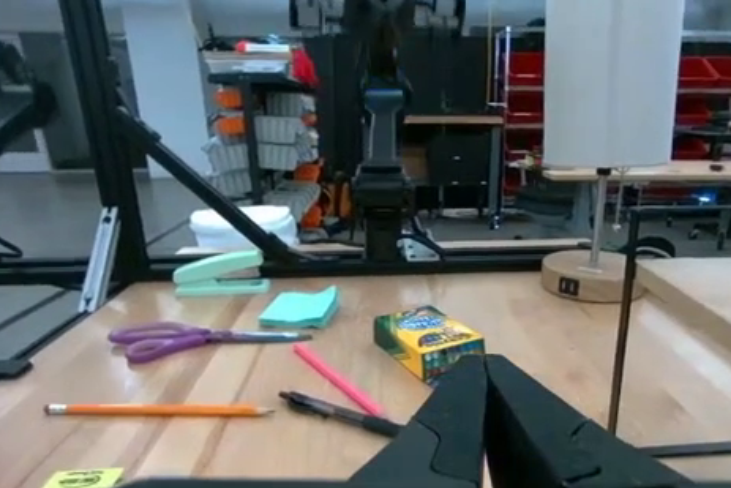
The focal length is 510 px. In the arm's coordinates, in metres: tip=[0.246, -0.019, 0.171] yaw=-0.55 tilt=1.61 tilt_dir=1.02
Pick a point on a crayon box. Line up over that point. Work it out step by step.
Crayon box: pixel (425, 340)
Going straight down, the gripper lands: below the picture
Error right in the picture ≈ -0.015 m
Error up in the picture ≈ 0.343 m
Picture right, in the arm's axes = (cos(yaw), sin(yaw)) = (cos(-0.55), sin(-0.55)) = (0.853, -0.523)
Picture up, in the arm's axes = (-sin(yaw), cos(yaw)) = (0.523, 0.853)
Move = error right × picture right + error up × picture up = -0.015 × (0.853, -0.523) + 0.343 × (0.523, 0.853) = (0.167, 0.300) m
Target = tip + move = (0.246, -0.019) + (0.167, 0.300) = (0.413, 0.281) m
Length of the move = √(0.167² + 0.300²) = 0.343 m
Lined up to begin with (within 0.02 m)? 0.343 ≥ 0.02, so no
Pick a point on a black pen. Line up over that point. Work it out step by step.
Black pen: pixel (303, 403)
Going straight down, the gripper lands: below the picture
Error right in the picture ≈ -0.115 m
Error up in the picture ≈ 0.272 m
Picture right, in the arm's axes = (cos(yaw), sin(yaw)) = (cos(-0.55), sin(-0.55)) = (0.853, -0.523)
Picture up, in the arm's axes = (-sin(yaw), cos(yaw)) = (0.523, 0.853)
Move = error right × picture right + error up × picture up = -0.115 × (0.853, -0.523) + 0.272 × (0.523, 0.853) = (0.044, 0.292) m
Target = tip + move = (0.246, -0.019) + (0.044, 0.292) = (0.290, 0.273) m
Length of the move = √(0.044² + 0.292²) = 0.295 m
Lined up to begin with (within 0.02 m)? 0.295 ≥ 0.02, so no
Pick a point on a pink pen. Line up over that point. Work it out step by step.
Pink pen: pixel (307, 354)
Going straight down, the gripper lands: below the picture
Error right in the picture ≈ -0.133 m
Error up in the picture ≈ 0.363 m
Picture right, in the arm's axes = (cos(yaw), sin(yaw)) = (cos(-0.55), sin(-0.55)) = (0.853, -0.523)
Picture up, in the arm's axes = (-sin(yaw), cos(yaw)) = (0.523, 0.853)
Move = error right × picture right + error up × picture up = -0.133 × (0.853, -0.523) + 0.363 × (0.523, 0.853) = (0.076, 0.379) m
Target = tip + move = (0.246, -0.019) + (0.076, 0.379) = (0.322, 0.360) m
Length of the move = √(0.076² + 0.379²) = 0.387 m
Lined up to begin with (within 0.02 m)? 0.387 ≥ 0.02, so no
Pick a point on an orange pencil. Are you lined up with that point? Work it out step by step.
Orange pencil: pixel (54, 409)
Going straight down, the gripper lands: below the picture
Error right in the picture ≈ -0.318 m
Error up in the picture ≈ 0.264 m
Picture right, in the arm's axes = (cos(yaw), sin(yaw)) = (cos(-0.55), sin(-0.55)) = (0.853, -0.523)
Picture up, in the arm's axes = (-sin(yaw), cos(yaw)) = (0.523, 0.853)
Move = error right × picture right + error up × picture up = -0.318 × (0.853, -0.523) + 0.264 × (0.523, 0.853) = (-0.133, 0.392) m
Target = tip + move = (0.246, -0.019) + (-0.133, 0.392) = (0.113, 0.373) m
Length of the move = √((-0.133)² + 0.392²) = 0.414 m
Lined up (within 0.02 m)? 0.414 ≥ 0.02, so no
